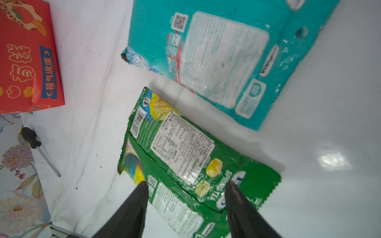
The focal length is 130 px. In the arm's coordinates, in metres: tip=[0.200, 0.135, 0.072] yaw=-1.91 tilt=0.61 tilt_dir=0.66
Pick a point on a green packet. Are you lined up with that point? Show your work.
Green packet: pixel (185, 148)
Spot straight below the gripper: (202, 166)
Offset right in the image ≈ -0.019 m
Offset up in the image ≈ 0.011 m
Image right, in the arm's axes = (cos(yaw), sin(yaw)) = (cos(-1.91), sin(-1.91)) = (-0.333, -0.943)
Image up, in the arm's axes = (-sin(yaw), cos(yaw)) = (0.943, -0.333)
Move = offset right × image right + offset up × image up = -0.019 × (-0.333, -0.943) + 0.011 × (0.943, -0.333) = (0.017, 0.014) m
Goal = tip + move = (0.200, 0.135) + (0.017, 0.014) = (0.217, 0.149) m
Distance to move = √(0.017² + 0.014²) = 0.022 m
Lined up (within 0.02 m)? 0.022 ≥ 0.02, so no
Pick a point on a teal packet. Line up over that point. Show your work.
Teal packet: pixel (216, 51)
Spot straight below the gripper: (202, 166)
Offset right in the image ≈ 0.010 m
Offset up in the image ≈ 0.092 m
Image right, in the arm's axes = (cos(yaw), sin(yaw)) = (cos(-1.91), sin(-1.91)) = (-0.333, -0.943)
Image up, in the arm's axes = (-sin(yaw), cos(yaw)) = (0.943, -0.333)
Move = offset right × image right + offset up × image up = 0.010 × (-0.333, -0.943) + 0.092 × (0.943, -0.333) = (0.083, -0.040) m
Goal = tip + move = (0.200, 0.135) + (0.083, -0.040) = (0.283, 0.095) m
Distance to move = √(0.083² + (-0.040)²) = 0.092 m
Lined up to begin with (within 0.02 m)? 0.092 ≥ 0.02, so no
